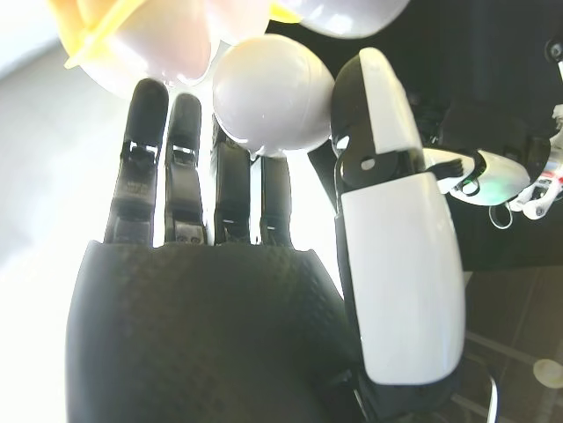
Input: How far is pixel (47,159) from me, looking through this camera?
Options: 0.28m | 0.42m
Output: 0.28m
Input: How far is pixel (102,192) to pixel (47,159)?
Options: 0.02m | 0.04m | 0.06m | 0.10m
Output: 0.06m
Input: How far is pixel (65,166) located from pixel (25,175)?
Options: 0.01m | 0.02m | 0.07m | 0.04m
Output: 0.04m
